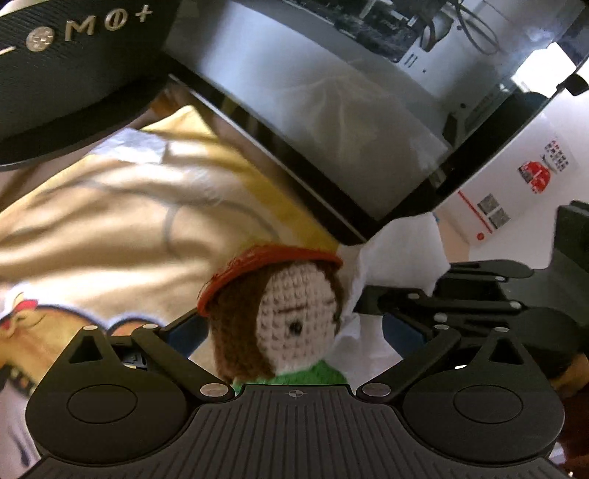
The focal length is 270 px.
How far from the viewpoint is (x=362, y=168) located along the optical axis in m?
0.186

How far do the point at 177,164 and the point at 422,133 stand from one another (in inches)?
6.79

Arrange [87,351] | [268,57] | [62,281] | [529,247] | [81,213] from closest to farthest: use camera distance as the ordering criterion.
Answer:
1. [87,351]
2. [62,281]
3. [81,213]
4. [268,57]
5. [529,247]

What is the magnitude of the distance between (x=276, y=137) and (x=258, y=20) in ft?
0.320

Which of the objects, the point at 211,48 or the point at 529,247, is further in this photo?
the point at 529,247

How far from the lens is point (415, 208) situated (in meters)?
0.180

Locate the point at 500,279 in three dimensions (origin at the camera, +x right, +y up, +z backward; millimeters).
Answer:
(144, -29, -153)

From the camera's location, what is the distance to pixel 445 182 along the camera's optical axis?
15.9 centimetres

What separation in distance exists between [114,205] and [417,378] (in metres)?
0.185

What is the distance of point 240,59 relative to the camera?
18.3cm

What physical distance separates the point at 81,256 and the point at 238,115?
0.532 feet

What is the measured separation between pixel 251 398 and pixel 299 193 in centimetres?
18.0

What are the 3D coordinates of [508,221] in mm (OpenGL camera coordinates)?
(325, 27, -326)

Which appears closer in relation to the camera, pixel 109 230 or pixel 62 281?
pixel 62 281

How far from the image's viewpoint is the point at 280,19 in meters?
0.154

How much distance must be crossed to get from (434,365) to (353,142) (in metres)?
0.152

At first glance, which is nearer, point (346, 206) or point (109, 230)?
point (109, 230)

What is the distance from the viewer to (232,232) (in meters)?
0.181

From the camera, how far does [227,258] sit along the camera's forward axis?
0.555 ft

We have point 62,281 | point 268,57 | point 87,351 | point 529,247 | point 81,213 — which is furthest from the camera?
point 529,247

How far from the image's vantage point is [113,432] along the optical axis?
0.122 feet

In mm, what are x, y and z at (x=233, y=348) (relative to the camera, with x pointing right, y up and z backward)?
(-28, -49, -115)

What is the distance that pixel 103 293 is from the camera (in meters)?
0.123
